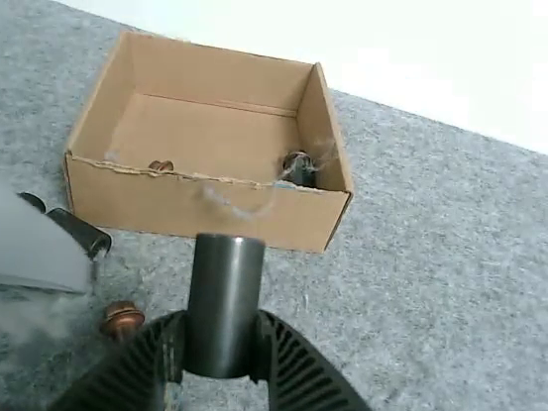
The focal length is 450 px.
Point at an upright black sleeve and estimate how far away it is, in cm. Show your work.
Location: (224, 296)
Endpoints: (214, 377), (231, 235)
Span in pixels = √((231 − 214)² + (377 − 235)²) = 143 px
Real span ≈ 3.8 cm
Distance = focal length × real span ÷ span in pixels = 450 × 3.8 ÷ 143 = 12.0 cm
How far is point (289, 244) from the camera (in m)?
0.269
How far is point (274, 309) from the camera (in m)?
0.240
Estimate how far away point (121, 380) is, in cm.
9.4
